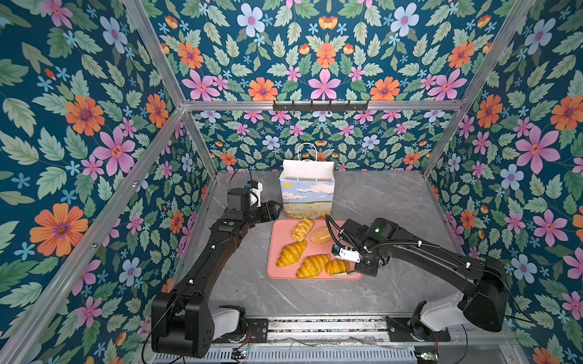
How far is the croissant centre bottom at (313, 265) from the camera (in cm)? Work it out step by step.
Endpoints: (312, 254), (314, 276)
Physical span ≈ 8.3 cm
Span in pixels = √((314 - 312)² + (276 - 254)²) = 22 px
Focal length ≈ 220 px
Distance from the camera = focal length × physical span / span in pixels = 220 × 8.3 / 22 = 83.0 cm
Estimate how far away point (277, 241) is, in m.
0.96
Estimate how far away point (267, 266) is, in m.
0.89
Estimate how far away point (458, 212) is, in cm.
102.0
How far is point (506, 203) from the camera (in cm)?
77.1
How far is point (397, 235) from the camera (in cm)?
52.6
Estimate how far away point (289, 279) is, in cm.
87.4
